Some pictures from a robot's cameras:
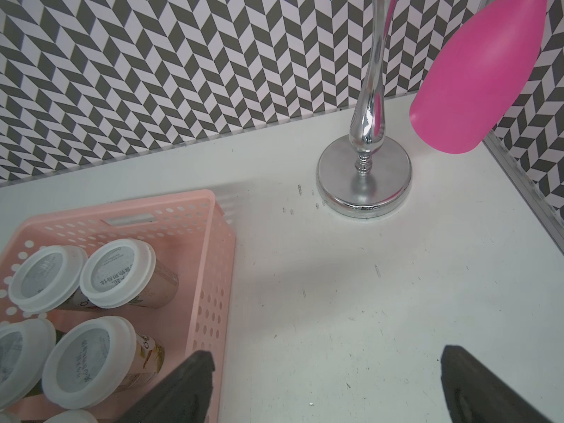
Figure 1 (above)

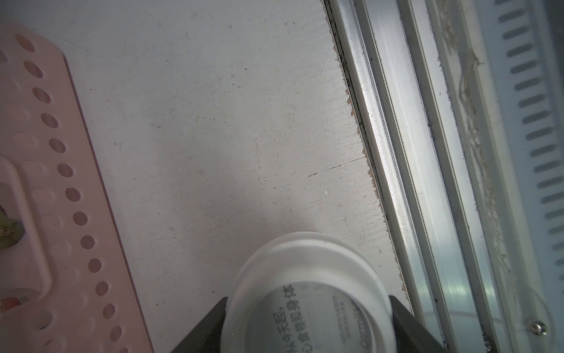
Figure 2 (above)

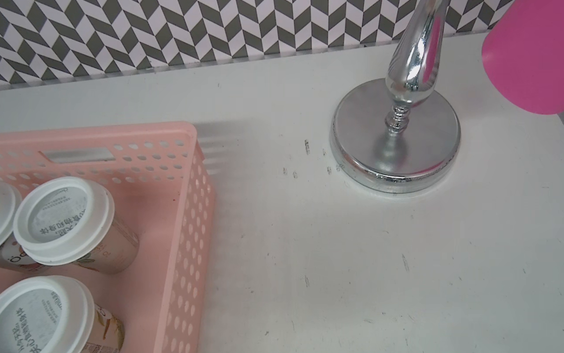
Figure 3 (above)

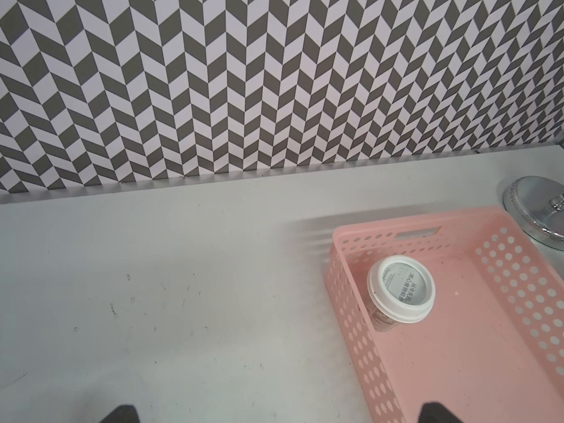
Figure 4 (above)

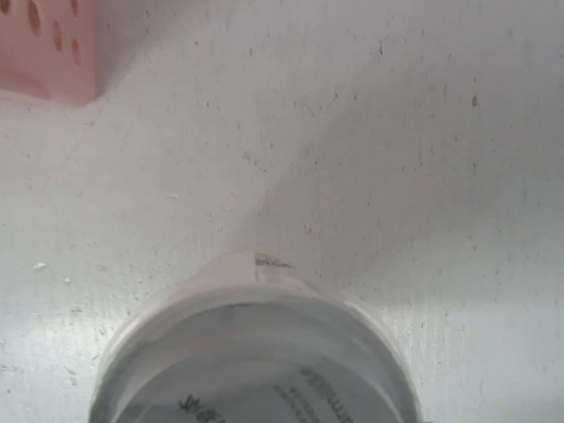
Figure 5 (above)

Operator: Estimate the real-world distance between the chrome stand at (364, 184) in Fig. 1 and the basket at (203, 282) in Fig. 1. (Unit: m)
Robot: 0.242
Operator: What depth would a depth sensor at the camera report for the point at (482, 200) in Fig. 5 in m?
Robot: 0.183
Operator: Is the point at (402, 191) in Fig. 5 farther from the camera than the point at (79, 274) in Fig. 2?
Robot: Yep.
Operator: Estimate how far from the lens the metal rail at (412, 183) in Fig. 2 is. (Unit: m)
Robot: 0.144
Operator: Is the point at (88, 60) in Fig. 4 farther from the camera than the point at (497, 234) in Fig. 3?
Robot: Yep.
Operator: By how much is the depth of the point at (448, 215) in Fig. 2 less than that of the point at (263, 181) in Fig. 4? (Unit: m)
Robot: 0.354
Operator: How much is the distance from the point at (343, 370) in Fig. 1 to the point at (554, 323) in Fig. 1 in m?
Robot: 0.240
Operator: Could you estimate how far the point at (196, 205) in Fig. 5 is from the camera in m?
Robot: 0.163
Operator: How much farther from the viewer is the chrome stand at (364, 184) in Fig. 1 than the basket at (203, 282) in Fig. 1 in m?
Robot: 0.082
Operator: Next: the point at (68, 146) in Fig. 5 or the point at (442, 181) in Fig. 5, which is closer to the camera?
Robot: point at (68, 146) in Fig. 5
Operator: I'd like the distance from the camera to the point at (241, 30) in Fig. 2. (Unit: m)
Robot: 0.140
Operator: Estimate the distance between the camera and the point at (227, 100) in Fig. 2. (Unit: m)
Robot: 0.143
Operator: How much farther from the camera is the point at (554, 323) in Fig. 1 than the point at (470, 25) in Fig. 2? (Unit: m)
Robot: 0.087
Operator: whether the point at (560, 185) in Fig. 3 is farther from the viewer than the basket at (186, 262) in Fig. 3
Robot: Yep.
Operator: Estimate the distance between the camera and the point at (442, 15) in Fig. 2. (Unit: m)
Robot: 0.135
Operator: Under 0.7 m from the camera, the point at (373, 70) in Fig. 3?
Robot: Yep.
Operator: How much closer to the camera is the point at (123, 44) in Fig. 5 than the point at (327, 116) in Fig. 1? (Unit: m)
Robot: 0.300
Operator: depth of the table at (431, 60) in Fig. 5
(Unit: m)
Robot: 0.173
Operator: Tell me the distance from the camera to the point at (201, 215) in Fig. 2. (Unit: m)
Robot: 0.148
